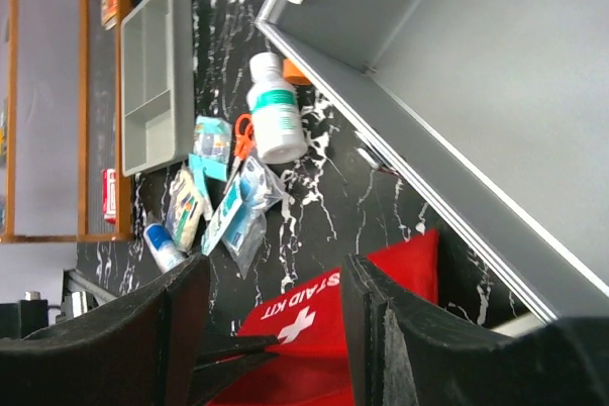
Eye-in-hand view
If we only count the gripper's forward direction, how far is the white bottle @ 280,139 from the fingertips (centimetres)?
18.6
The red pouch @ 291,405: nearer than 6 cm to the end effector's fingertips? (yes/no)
no
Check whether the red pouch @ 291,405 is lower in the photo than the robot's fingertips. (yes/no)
yes
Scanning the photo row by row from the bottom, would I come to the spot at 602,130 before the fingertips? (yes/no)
no
